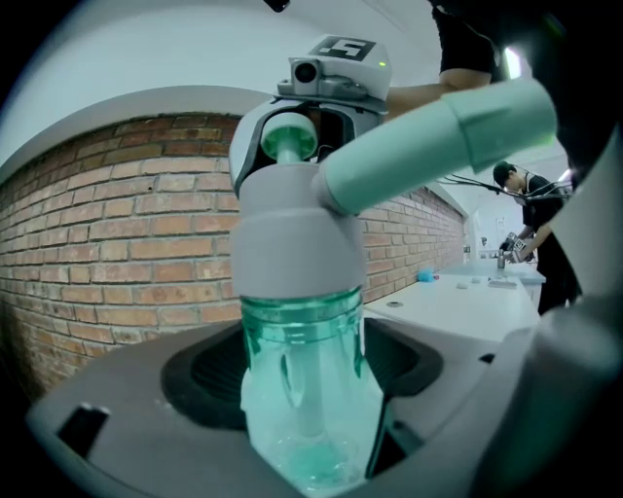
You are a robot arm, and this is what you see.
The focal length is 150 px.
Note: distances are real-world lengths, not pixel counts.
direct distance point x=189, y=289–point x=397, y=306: 682 mm
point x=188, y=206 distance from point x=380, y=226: 721 mm
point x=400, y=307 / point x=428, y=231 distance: 804 mm
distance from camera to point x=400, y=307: 493 mm
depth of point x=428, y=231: 948 mm
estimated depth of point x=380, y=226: 644 mm
